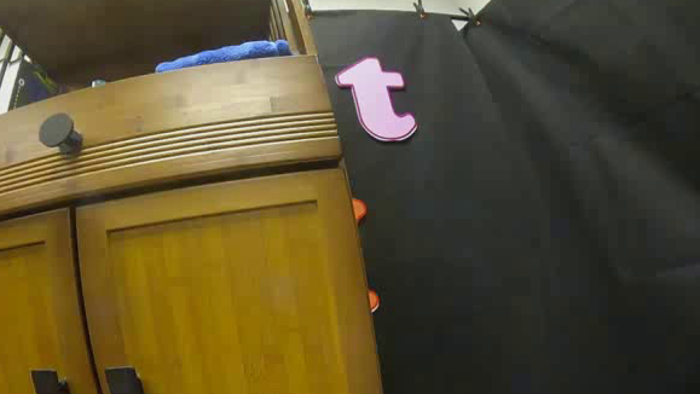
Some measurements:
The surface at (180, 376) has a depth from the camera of 27.7 cm.
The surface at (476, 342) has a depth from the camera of 95.9 cm.
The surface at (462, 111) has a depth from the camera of 116.9 cm.
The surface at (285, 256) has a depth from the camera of 32.9 cm.
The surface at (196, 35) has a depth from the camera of 80.5 cm.
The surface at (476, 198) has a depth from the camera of 109.0 cm.
